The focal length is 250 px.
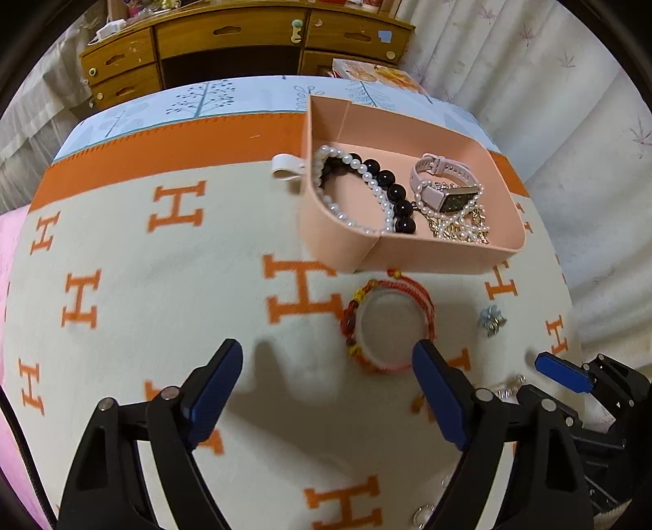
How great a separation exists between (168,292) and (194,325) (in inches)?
1.12

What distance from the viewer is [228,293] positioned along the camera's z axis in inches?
5.65

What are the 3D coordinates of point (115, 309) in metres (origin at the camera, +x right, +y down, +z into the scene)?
(-0.140, 0.022, 0.124)

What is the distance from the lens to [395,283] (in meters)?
0.161

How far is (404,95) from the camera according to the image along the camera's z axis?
286 millimetres

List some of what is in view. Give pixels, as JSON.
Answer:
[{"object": "pink-strapped wristwatch", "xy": [443, 183]}, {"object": "clear round disc", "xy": [388, 326]}, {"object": "black bead bracelet", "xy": [390, 191]}, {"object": "white pearl strand", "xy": [359, 167]}]

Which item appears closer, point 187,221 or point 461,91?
point 187,221

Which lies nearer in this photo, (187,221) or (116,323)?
(116,323)

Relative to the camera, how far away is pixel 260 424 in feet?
0.392

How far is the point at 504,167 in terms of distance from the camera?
264mm

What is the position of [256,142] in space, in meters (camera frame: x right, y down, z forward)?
(-0.060, -0.118, 0.192)

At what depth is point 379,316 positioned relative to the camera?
0.155 m

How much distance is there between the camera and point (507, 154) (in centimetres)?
39.3

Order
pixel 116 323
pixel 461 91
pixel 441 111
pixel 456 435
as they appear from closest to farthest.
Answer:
pixel 456 435, pixel 116 323, pixel 441 111, pixel 461 91

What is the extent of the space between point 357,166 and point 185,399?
0.597 feet

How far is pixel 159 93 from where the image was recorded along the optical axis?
0.214 m

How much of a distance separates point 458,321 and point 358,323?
0.079m

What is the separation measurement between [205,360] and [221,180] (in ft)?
0.427
